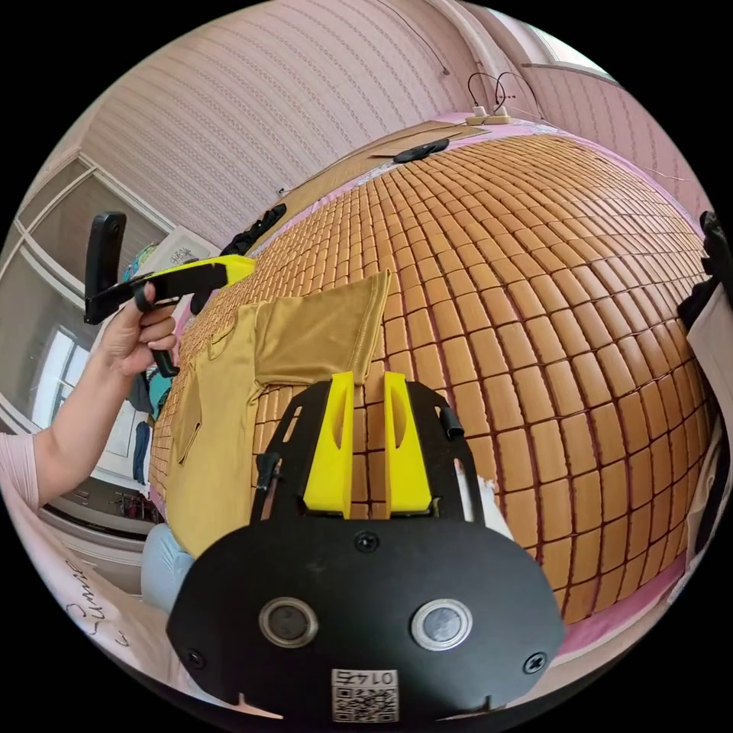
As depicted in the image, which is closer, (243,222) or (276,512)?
(276,512)

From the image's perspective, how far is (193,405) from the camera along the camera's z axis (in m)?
0.415

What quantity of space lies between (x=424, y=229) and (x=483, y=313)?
16.3 cm

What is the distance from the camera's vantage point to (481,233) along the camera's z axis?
19.1 cm

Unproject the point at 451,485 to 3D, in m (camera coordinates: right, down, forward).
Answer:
(0.027, 0.036, 0.062)

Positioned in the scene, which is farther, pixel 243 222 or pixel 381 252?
pixel 243 222

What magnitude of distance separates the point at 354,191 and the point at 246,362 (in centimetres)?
51.5

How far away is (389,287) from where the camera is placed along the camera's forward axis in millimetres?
226

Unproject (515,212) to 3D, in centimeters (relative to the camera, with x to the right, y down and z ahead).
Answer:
(17.8, -19.5, 17.7)

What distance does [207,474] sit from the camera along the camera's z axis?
276 millimetres

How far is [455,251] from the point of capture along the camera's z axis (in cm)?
19.9

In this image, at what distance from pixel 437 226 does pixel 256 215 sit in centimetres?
174.2

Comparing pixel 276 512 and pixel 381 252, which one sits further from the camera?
pixel 381 252

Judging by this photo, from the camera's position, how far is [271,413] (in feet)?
0.787

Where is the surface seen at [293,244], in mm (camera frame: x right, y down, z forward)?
(-189, -331, 470)

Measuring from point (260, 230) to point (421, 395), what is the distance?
1109mm

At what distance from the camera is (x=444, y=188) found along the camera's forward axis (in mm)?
259

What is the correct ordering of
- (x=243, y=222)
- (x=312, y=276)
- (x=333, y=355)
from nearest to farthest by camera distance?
(x=333, y=355)
(x=312, y=276)
(x=243, y=222)

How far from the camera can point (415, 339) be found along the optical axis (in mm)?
181

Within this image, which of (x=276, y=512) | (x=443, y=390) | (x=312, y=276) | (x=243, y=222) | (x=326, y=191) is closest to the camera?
(x=276, y=512)

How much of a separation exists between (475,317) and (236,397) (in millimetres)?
343

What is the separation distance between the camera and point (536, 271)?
5.66 inches

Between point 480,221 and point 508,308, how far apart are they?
14.2 centimetres
